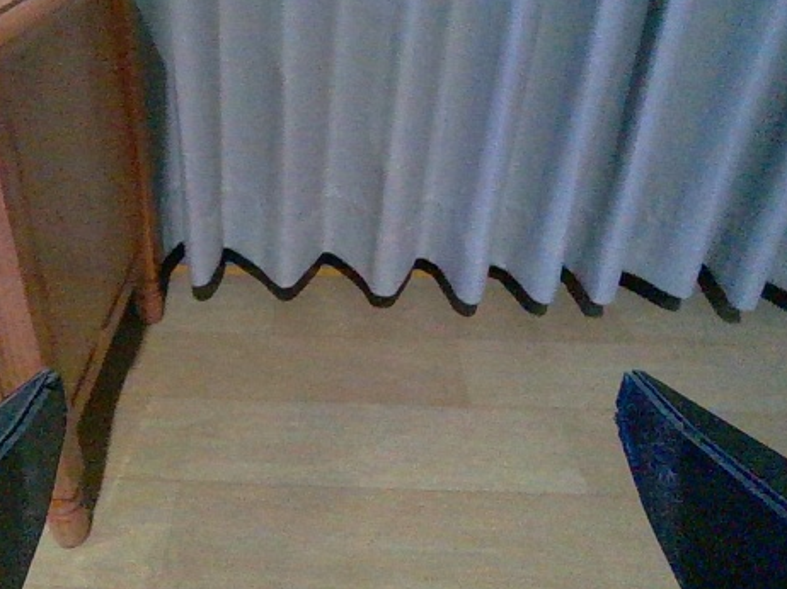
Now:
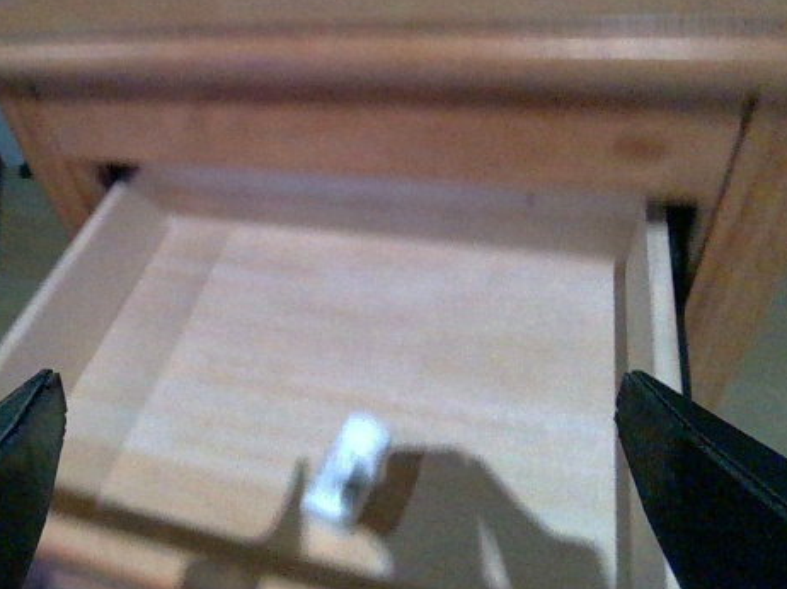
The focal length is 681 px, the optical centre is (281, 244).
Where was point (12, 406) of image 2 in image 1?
on the gripper
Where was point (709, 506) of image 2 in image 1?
on the gripper
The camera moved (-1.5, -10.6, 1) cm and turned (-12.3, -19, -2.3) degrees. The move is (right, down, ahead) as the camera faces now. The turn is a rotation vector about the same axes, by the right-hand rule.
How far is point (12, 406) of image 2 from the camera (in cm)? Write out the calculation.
Same point in image 1: it moves with the camera, so can't triangulate
Estimated depth ≈ 9.0 cm
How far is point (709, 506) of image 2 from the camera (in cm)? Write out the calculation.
Same point in image 1: it moves with the camera, so can't triangulate
Estimated depth ≈ 8.2 cm
